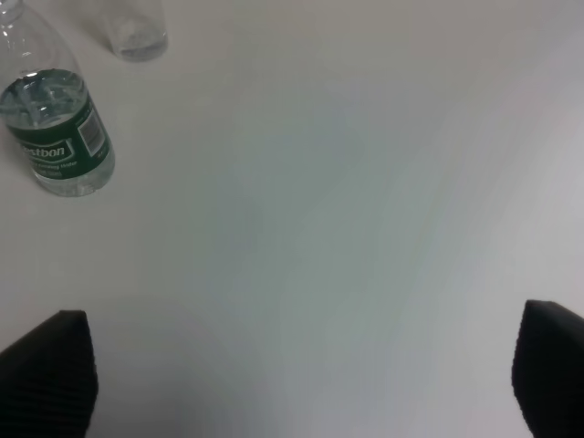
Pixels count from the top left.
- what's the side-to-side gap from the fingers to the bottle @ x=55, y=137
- About 15.1 cm left.
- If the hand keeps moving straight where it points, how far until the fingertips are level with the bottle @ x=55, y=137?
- 26.5 cm more.
